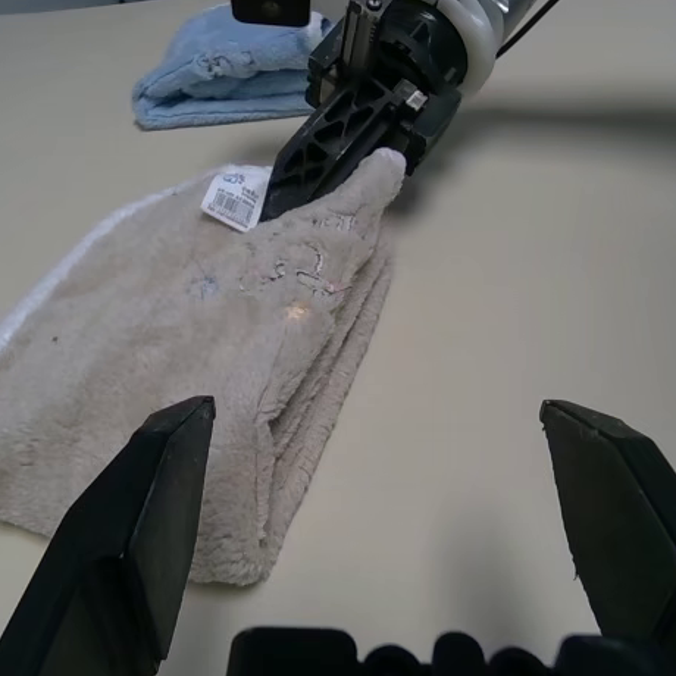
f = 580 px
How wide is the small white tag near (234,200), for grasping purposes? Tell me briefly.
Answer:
Close to 2.6 centimetres.
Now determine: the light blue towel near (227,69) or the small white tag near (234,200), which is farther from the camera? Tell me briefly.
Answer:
The light blue towel, by depth.
